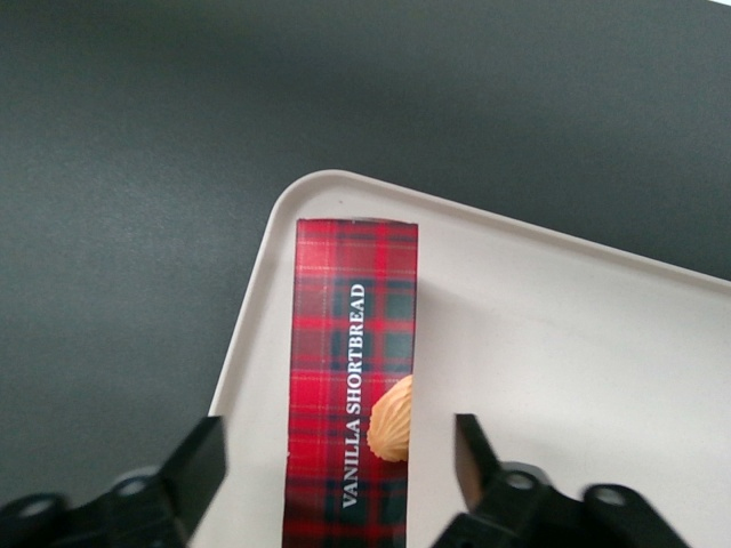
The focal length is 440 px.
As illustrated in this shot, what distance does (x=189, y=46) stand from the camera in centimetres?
25.6

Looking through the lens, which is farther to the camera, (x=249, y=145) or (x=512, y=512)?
(x=249, y=145)

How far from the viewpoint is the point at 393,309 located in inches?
5.48

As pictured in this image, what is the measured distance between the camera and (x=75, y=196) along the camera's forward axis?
243 millimetres

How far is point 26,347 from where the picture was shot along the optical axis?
0.232 meters

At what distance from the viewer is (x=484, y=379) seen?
0.793ft

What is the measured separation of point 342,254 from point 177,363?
5.61 inches

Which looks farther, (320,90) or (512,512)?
(320,90)

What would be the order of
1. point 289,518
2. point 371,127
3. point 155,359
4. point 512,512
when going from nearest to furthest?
point 512,512 < point 289,518 < point 155,359 < point 371,127

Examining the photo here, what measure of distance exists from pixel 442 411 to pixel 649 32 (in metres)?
0.262

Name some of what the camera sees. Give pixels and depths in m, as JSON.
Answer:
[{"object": "red cookie box", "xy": [350, 377], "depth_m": 0.136}, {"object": "tray", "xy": [571, 343], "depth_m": 0.247}]

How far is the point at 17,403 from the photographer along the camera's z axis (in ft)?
0.751

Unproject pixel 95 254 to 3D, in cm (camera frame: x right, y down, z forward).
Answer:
(-14.9, -1.4, 24.0)

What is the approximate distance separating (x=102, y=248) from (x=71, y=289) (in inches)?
1.06

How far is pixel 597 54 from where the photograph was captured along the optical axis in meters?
0.268

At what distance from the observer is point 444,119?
0.848ft

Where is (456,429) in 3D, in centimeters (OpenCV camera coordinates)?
(2.8, 4.8, 14.1)

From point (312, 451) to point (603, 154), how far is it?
23.8cm
